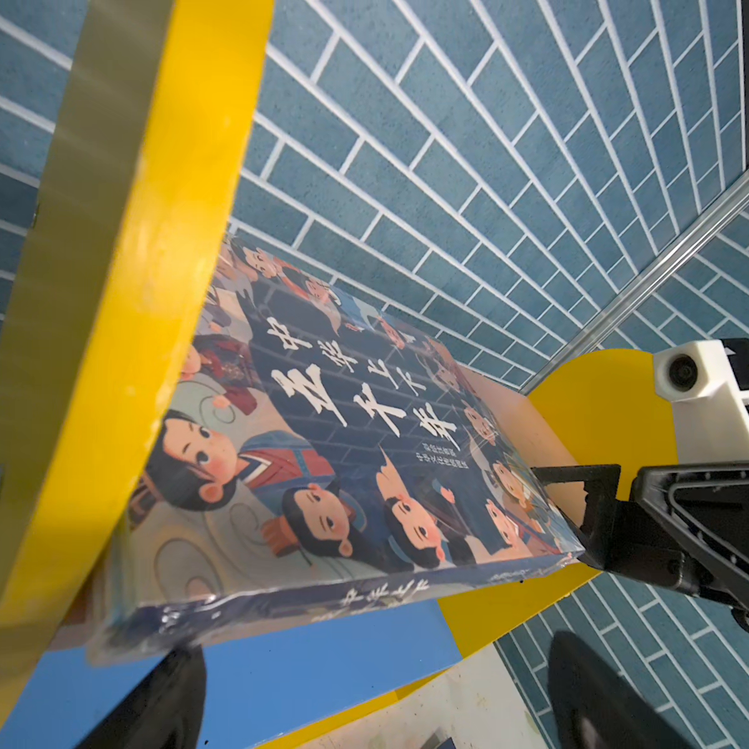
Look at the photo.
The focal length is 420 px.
**If I poke the yellow base strip located at <148, 149> on its left side, will it slide toward the centre of the photo?**
yes

**If the aim is to nudge the yellow base strip located at <148, 149> so it ends up nearer the cartoon book located at <339, 490>, should the gripper contact the yellow base strip located at <148, 149> on its left or right side from the camera's perspective?**
left

**Would it be incorrect to say the cartoon book located at <339, 490> sits farther from the lens than the yellow base strip located at <148, 149>?**
no

**If they were matching objects, which would take up more pixels in this wrist-camera shot, the yellow base strip located at <148, 149> or the cartoon book located at <339, 490>?**
the yellow base strip

**Compared with the cartoon book located at <339, 490>, does the yellow base strip located at <148, 149> have more room between it and the photo's top edge?**
no

